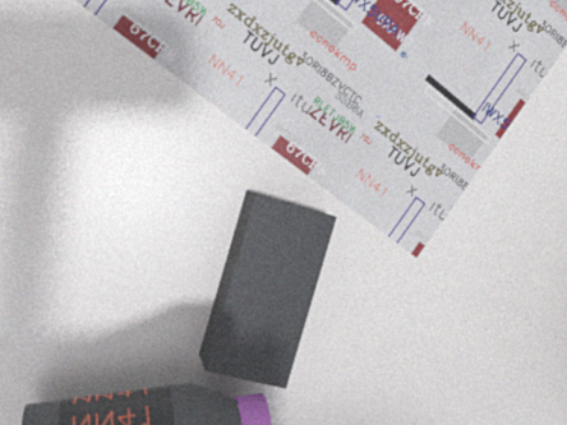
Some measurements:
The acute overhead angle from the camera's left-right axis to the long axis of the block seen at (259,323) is 73 degrees.
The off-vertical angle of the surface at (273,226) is 90 degrees.
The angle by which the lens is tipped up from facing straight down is 14 degrees.
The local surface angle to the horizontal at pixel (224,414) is 55 degrees.
